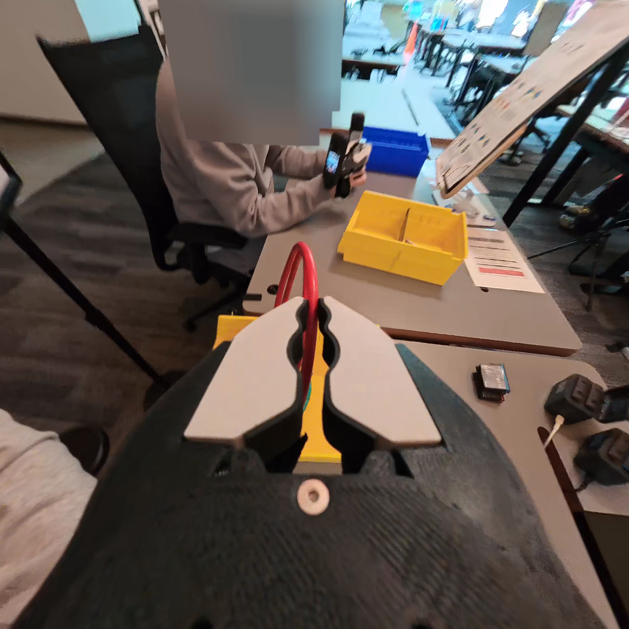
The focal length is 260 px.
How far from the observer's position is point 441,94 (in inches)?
195.28

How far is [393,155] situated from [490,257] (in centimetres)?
54.7

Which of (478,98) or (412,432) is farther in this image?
(478,98)

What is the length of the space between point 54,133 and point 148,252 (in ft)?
9.03

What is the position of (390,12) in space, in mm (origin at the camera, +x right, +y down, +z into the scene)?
(1213, -4804, 4204)

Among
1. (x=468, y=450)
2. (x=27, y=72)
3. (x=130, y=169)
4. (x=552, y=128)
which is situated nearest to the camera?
(x=468, y=450)

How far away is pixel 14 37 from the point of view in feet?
8.26

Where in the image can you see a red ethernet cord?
(308, 272)

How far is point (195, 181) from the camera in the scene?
71.7 centimetres

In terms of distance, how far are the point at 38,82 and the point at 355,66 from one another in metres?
3.34

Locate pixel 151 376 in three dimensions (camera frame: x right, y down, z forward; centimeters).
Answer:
(-62.2, 23.6, 100.8)

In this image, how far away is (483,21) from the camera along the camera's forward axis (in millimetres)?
4044

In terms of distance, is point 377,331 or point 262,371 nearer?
point 262,371

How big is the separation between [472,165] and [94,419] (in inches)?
65.10

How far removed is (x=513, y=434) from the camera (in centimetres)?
45.4

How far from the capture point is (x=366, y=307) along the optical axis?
0.61 m

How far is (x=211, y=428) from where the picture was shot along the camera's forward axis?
0.07m

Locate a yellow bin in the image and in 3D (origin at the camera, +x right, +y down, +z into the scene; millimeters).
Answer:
[224, 330], at (-161, 28, 473)

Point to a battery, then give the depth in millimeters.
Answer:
(491,381), 478 millimeters

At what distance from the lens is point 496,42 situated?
356.3 cm
